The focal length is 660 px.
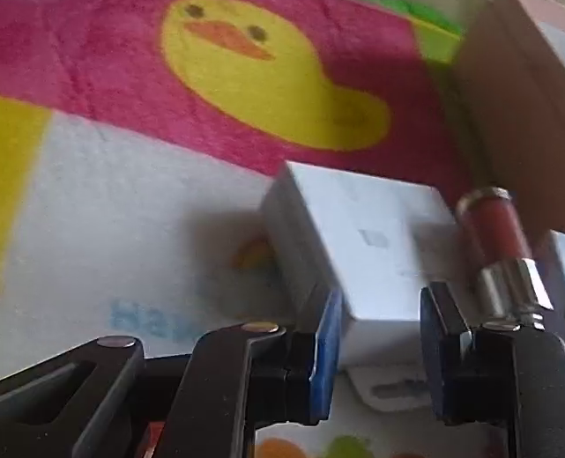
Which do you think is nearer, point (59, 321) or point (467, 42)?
point (59, 321)

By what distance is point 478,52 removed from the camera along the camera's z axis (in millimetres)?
365

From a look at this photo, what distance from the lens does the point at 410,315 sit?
0.625 ft

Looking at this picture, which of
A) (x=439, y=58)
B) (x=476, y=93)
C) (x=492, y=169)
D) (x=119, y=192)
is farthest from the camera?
(x=439, y=58)

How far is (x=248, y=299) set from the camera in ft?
0.676

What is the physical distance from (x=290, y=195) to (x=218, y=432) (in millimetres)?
147

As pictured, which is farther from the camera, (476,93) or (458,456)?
(476,93)

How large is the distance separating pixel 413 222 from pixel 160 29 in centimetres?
15.7

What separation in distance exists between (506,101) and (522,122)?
0.080 feet

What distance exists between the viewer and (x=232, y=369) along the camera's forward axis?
0.287ft

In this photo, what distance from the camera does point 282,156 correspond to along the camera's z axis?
10.56 inches

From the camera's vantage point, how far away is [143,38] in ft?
0.949

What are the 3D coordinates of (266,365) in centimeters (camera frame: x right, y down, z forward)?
(-0.3, 2.1, 9.8)

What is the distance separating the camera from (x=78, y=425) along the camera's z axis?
7.5 centimetres

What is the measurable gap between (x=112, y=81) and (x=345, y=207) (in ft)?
0.365

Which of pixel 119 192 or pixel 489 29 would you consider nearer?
pixel 119 192

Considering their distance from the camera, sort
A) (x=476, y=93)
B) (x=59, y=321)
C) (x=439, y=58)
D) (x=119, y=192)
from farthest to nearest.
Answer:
(x=439, y=58), (x=476, y=93), (x=119, y=192), (x=59, y=321)

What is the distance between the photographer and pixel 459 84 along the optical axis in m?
0.380

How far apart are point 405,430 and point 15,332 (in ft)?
0.378

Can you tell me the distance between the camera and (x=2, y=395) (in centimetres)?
8.0

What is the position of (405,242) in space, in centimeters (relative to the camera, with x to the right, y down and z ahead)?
(4.1, 0.5, 21.6)

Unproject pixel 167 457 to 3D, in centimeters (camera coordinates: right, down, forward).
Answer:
(-1.3, 2.6, 7.1)

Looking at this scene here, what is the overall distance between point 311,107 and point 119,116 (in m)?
0.100
